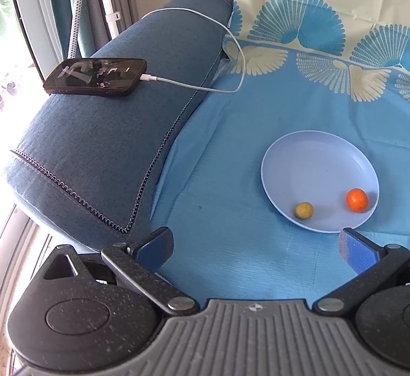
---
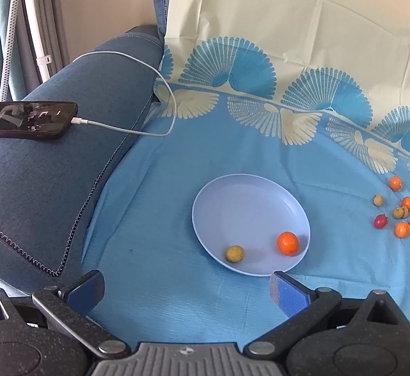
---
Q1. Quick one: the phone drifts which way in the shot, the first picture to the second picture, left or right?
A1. left

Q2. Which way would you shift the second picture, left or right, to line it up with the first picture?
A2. right

